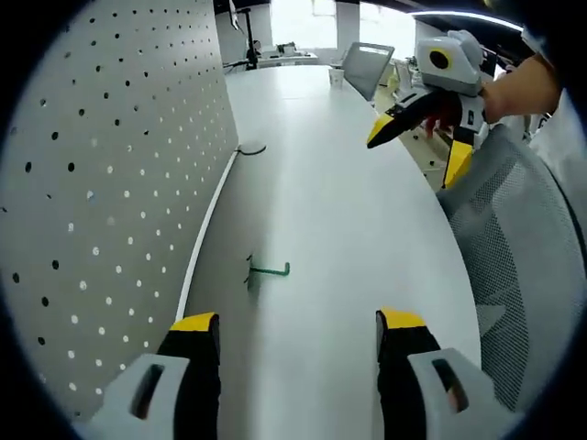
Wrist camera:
Operator: How far off is the white table at x=348, y=211 from whoever took this picture? Measure in centimetres. Reply in plain English.
Robot: Estimated at 25.1 cm.
Operator: Okay, how far behind the spot at x=316, y=386 does the spot at x=223, y=281 sit? Measure in centimetres. Reply in plain English.
Robot: 6.8 cm more distance.
Operator: Let me know the depth of the green hook at x=267, y=270. Measure in centimetres. Reply in plain English.
Robot: Depth: 20.2 cm.
Operator: What's the depth to the spot at x=318, y=308? Measure in centimetres. Reply in plain English.
Robot: The depth is 17.8 cm.
Operator: Of the spot at x=190, y=117 and the spot at x=367, y=72, which one is farther from the camera? Reply in plain English.
Robot: The spot at x=367, y=72 lies farther out.
Operator: Could you estimate how far the spot at x=415, y=268 is from the camera? Measure in centimetres. Reply in plain English.
Robot: 19.4 cm or so.
Operator: Camera-to-spot at x=170, y=208 range? Measure in centimetres. Reply in plain English.
Robot: Close to 16.7 cm.
Operator: How much distance lies between the green hook at x=267, y=270 and the white table at x=348, y=211, point to point? Measure in centimetres. Reply in plain English.
Robot: Straight line: 13.0 cm.
